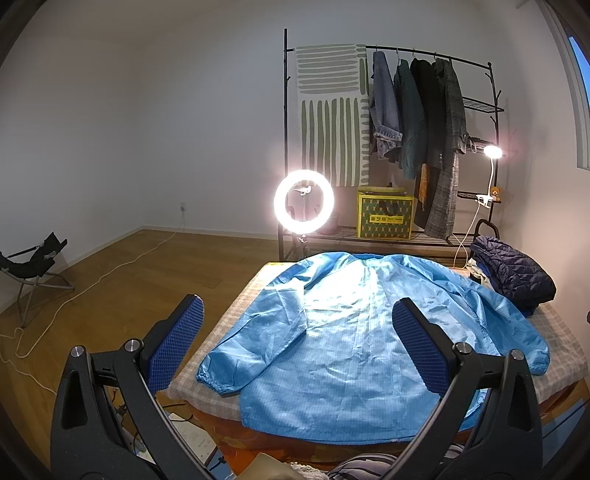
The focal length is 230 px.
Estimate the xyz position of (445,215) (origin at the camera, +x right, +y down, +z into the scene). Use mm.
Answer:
(822, -111, 1046)

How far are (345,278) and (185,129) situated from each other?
6.751 ft

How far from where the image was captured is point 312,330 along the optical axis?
0.54 metres

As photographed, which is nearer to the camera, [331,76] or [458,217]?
[331,76]

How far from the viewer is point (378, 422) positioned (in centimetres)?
27.4

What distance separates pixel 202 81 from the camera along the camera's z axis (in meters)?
1.68

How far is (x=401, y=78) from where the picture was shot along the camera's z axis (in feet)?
2.97

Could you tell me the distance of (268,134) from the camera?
1.75m

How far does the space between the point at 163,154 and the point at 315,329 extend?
234.7cm

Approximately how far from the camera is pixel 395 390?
331mm

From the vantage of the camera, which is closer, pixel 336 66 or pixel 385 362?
pixel 385 362

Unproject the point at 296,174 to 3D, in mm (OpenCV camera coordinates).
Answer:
(4, -253, 923)

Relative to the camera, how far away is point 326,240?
4.784 ft

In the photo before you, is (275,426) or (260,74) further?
(260,74)

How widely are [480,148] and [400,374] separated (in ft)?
4.57

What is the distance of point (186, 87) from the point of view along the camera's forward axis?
1.72m

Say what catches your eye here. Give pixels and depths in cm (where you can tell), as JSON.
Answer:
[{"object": "ring light", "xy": [304, 201]}, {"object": "folding chair", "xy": [33, 261]}, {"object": "large light-blue jacket", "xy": [354, 332], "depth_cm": 50.4}, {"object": "clothes rack", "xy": [492, 125]}, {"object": "yellow box", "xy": [385, 217], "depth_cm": 128.7}, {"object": "checked cloth-covered table", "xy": [221, 332], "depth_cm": 55.0}]

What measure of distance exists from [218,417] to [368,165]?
1.38 metres
